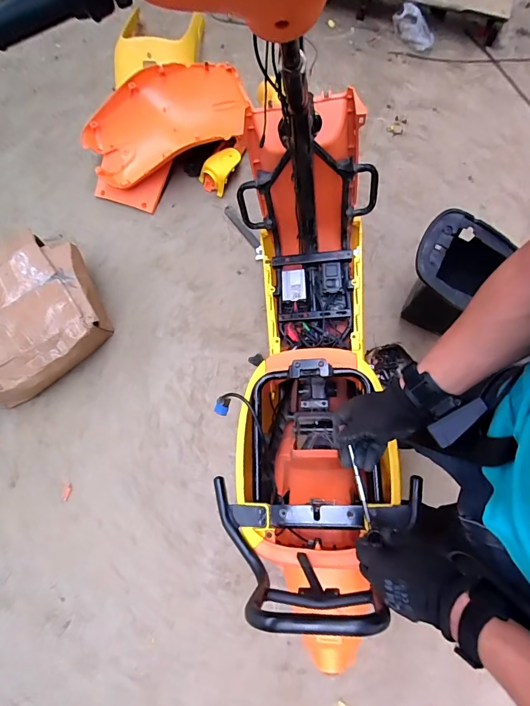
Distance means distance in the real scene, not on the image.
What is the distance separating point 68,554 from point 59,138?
60.24 inches

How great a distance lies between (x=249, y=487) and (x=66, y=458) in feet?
2.69

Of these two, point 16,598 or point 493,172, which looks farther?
point 493,172

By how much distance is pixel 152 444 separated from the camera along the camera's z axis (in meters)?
1.20

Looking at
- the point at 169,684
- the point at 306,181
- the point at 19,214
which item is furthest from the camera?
the point at 19,214

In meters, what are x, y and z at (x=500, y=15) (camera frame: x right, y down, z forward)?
(0.946, -1.358, 1.507)

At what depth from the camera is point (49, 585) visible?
1.12m

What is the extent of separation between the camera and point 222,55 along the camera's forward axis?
1.57 metres

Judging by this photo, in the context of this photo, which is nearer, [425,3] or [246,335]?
[246,335]

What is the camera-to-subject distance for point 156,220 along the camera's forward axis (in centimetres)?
139.2

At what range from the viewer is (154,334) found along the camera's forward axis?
51.57 inches

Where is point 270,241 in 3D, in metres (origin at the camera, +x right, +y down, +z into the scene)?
(0.018, -0.330, 1.106)

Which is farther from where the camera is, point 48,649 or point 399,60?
point 399,60

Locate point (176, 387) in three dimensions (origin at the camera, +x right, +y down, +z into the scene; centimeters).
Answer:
(-29.7, 11.6, 125.5)

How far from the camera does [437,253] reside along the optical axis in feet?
3.27

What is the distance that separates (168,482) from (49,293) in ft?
2.21

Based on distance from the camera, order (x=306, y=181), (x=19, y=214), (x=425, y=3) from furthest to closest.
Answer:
(x=425, y=3) > (x=19, y=214) > (x=306, y=181)

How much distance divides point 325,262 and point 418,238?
51.0cm

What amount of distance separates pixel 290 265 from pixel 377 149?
28.48 inches

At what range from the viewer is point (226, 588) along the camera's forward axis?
1111 millimetres

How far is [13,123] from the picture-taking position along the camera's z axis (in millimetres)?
1492

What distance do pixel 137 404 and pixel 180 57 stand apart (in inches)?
48.88

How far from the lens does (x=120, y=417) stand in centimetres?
122.2
